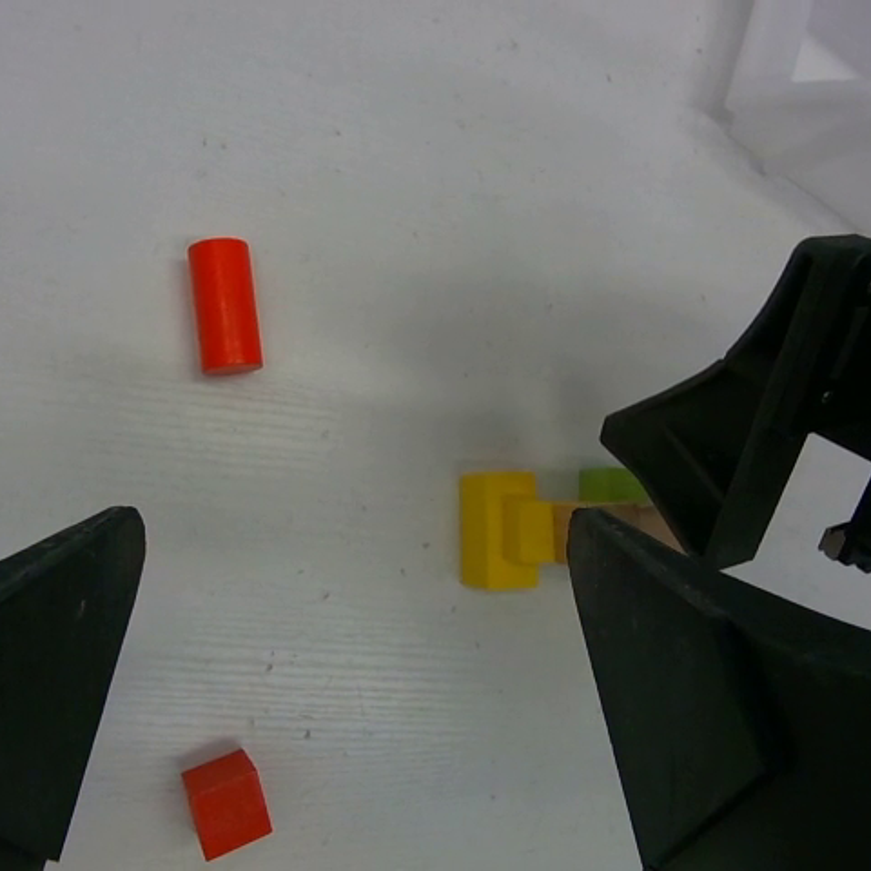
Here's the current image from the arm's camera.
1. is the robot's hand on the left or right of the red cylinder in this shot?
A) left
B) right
B) right
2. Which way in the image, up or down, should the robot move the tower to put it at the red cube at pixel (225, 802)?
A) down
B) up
A) down
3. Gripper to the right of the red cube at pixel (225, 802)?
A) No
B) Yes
B) Yes
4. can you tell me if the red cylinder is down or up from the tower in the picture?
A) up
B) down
A) up
